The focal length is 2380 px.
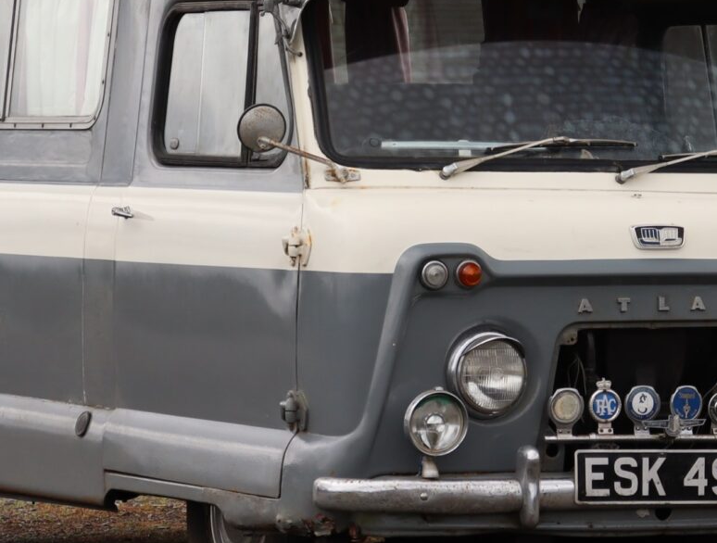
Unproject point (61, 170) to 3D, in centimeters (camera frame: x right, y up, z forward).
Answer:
(-113, 38, 902)

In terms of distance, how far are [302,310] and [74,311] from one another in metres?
1.46

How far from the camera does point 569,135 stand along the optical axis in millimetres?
7934

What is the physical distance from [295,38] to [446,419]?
1372 mm

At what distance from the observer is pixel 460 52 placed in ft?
26.1

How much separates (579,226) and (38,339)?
240cm

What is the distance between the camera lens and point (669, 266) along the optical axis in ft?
25.2

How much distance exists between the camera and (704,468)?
7615mm

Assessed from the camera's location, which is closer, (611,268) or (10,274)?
(611,268)

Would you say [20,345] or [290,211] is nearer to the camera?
[290,211]

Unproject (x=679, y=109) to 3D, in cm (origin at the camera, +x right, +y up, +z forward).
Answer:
(111, 56, 823)

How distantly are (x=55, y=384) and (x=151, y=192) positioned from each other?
36.6 inches

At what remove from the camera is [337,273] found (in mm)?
7484

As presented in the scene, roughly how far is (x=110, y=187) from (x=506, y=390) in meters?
1.94

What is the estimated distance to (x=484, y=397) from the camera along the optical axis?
295 inches

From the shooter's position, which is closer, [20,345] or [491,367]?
[491,367]

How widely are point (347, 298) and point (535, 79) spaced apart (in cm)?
111

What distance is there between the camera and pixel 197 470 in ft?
26.3

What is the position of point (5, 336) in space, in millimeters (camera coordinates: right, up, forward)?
(-1360, -251, 9175)

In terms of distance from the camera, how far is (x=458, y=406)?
744cm

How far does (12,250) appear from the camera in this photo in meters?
9.14
